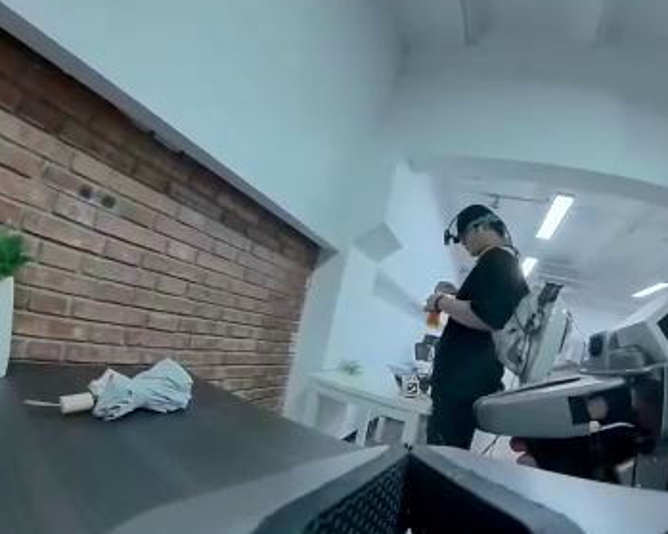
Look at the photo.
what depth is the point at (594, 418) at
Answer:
The point at (594, 418) lies at roughly 0.11 m from the camera.
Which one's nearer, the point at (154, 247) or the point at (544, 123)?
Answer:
Looking at the point at (154, 247) and the point at (544, 123), the camera sits closer to the point at (154, 247).
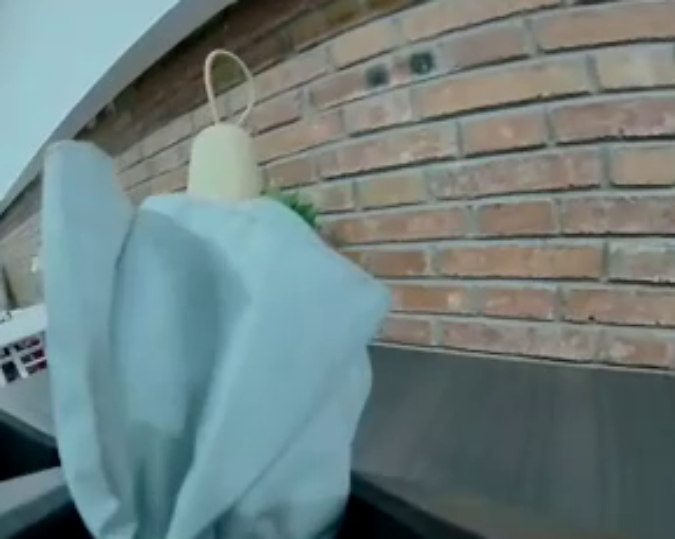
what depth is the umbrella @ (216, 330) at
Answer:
The umbrella @ (216, 330) lies at roughly 0.06 m from the camera.
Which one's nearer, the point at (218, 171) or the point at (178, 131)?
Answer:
Looking at the point at (218, 171) and the point at (178, 131), the camera sits closer to the point at (218, 171).
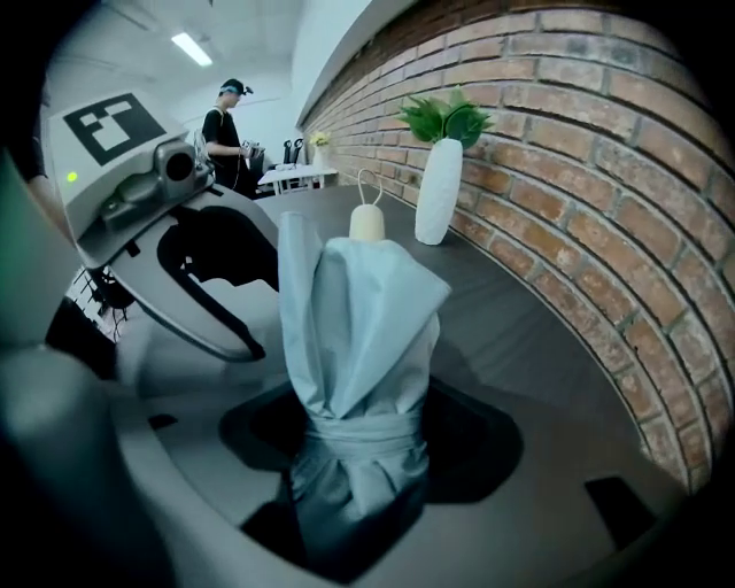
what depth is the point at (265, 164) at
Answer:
The point at (265, 164) lies at roughly 2.87 m from the camera.
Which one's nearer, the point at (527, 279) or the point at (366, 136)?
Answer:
Looking at the point at (527, 279) and the point at (366, 136), the camera sits closer to the point at (527, 279).
